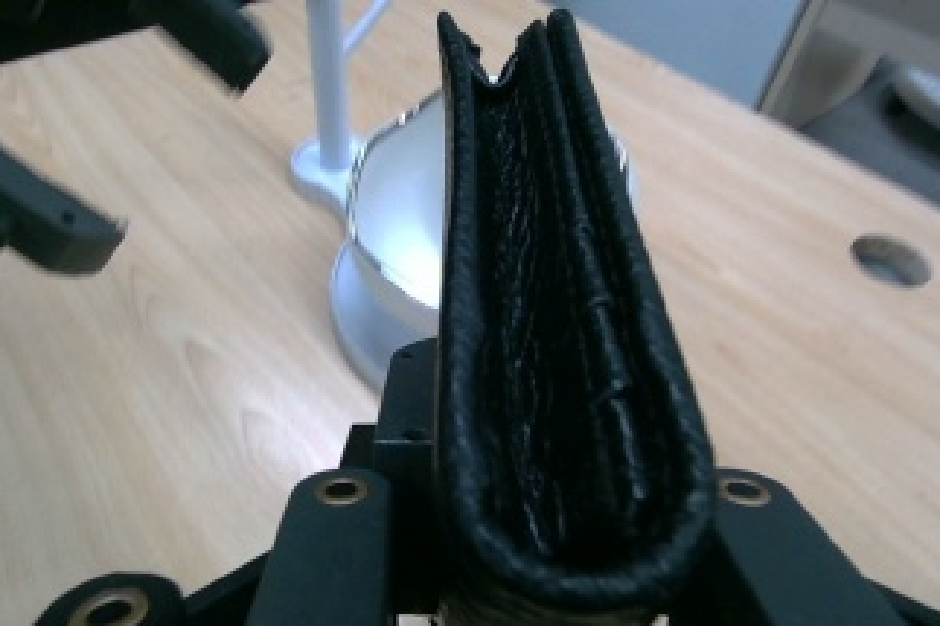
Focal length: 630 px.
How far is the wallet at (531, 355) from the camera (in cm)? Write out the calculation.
Physical size: about 2.6 cm
Endpoints: (440, 355), (679, 355)
Apparent size = 679 - 440 = 239 px
Distance from the camera = focal length * physical size / apparent size = 630 * 2.6 / 239 = 6.9 cm
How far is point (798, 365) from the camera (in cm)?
34.3
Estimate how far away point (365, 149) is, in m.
0.300
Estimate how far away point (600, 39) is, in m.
0.583
